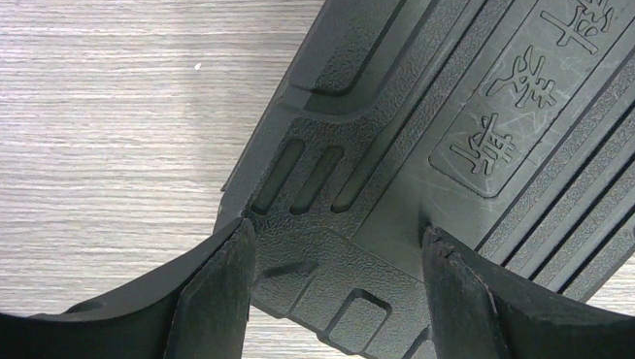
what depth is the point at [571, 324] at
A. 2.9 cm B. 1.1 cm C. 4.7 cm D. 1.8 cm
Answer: C
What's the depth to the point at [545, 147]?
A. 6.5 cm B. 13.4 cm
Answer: B
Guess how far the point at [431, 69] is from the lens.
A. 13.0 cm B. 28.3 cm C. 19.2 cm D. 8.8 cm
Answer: A
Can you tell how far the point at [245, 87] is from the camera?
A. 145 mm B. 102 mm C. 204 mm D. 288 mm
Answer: C
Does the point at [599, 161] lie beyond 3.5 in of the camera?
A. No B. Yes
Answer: B
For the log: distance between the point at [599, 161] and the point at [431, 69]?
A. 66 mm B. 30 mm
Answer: A
